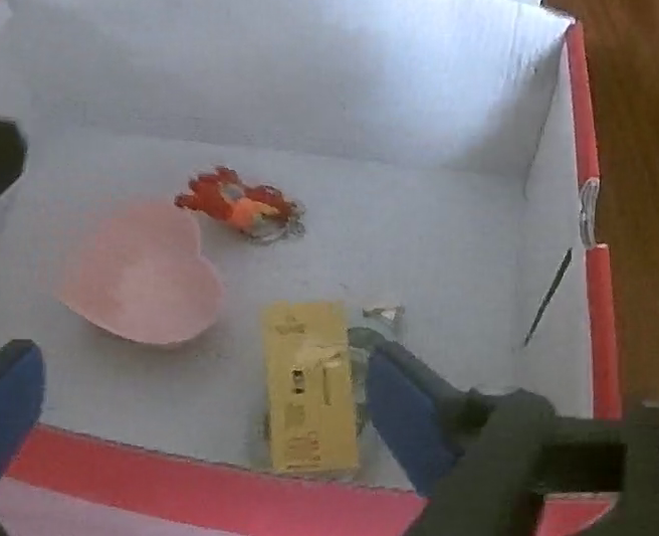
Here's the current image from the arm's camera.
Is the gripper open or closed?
The gripper is open.
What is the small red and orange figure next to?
It is next to the heart-shaped dish.
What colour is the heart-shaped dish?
The heart-shaped dish is pink.
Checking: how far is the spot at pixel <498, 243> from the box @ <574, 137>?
It comes to 9.9 centimeters.
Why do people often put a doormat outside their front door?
People use a doormat to wipe dirt off their shoes before going inside.
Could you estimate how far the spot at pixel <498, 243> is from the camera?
Roughly 36.8 centimeters.
